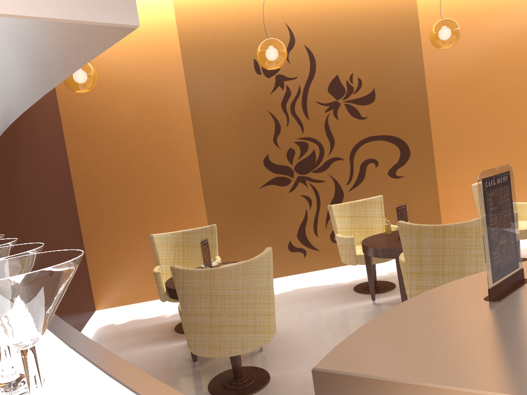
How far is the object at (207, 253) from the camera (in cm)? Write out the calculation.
Opposite edges: (204, 239), (208, 267)
Physical span ≈ 26.2 cm
Span in pixels = √((208 - 204)² + (267 - 239)²) = 28 px
Focal length ≈ 460 px
Depth = focal length × physical span / span in pixels = 460 × 26.2 / 28 = 430.4 cm
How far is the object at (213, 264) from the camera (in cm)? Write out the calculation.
Opposite edges: (201, 267), (218, 263)
Physical span ≈ 17.4 cm
Span in pixels = √((218 - 201)² + (267 - 263)²) = 17 px
Depth = focal length × physical span / span in pixels = 460 × 17.4 / 17 = 470.8 cm
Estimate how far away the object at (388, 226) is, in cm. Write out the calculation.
Opposite edges: (385, 218), (388, 235)
Physical span ≈ 18.0 cm
Span in pixels = √((388 - 385)² + (235 - 218)²) = 17 px
Depth = focal length × physical span / span in pixels = 460 × 18.0 / 17 = 487.1 cm
